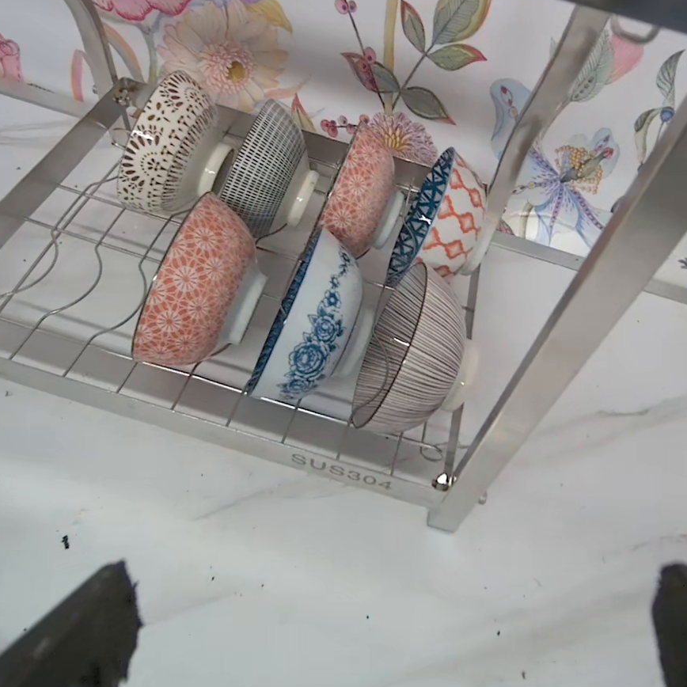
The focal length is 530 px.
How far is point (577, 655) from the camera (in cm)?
34.3
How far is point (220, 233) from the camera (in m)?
0.33
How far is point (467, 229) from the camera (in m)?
0.39
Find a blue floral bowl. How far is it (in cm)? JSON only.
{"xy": [317, 337], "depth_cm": 31.3}
